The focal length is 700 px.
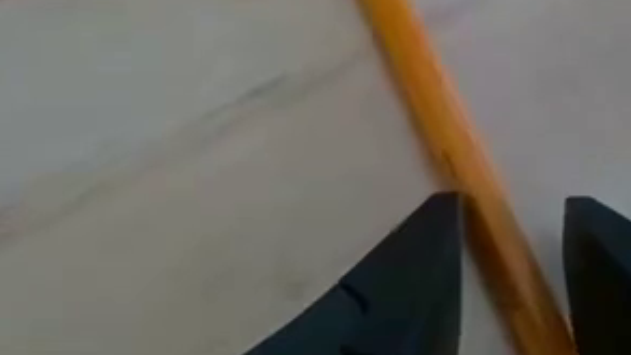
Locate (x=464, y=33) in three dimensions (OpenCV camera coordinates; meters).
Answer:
(0.027, -0.027, 0.126)

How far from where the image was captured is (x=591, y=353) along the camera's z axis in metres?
0.090

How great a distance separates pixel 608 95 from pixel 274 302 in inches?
2.67

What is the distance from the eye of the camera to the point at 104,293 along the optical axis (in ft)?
0.358

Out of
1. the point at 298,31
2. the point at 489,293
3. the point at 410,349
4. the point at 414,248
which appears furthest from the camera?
the point at 298,31

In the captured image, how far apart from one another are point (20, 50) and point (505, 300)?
0.089 metres

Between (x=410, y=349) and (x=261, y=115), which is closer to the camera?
(x=410, y=349)

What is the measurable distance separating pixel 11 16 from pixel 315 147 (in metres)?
0.057

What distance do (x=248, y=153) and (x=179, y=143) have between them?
0.036ft

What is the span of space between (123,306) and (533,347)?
5.9 cm

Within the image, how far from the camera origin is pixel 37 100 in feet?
0.400

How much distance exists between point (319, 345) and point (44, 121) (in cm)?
7.5

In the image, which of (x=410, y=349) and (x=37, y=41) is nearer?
(x=410, y=349)

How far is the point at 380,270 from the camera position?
79mm

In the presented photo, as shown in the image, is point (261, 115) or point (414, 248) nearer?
point (414, 248)

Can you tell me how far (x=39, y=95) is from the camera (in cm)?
12.2

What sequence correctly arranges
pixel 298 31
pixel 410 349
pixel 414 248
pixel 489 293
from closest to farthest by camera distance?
pixel 410 349, pixel 414 248, pixel 489 293, pixel 298 31

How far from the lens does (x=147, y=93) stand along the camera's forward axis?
0.122 m

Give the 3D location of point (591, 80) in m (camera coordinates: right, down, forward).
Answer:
(0.050, -0.017, 0.121)

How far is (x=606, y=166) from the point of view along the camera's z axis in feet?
0.373

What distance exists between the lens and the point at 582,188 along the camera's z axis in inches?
4.44

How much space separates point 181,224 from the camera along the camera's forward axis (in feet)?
0.369

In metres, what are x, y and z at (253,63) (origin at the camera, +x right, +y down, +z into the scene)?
(-0.010, -0.020, 0.124)
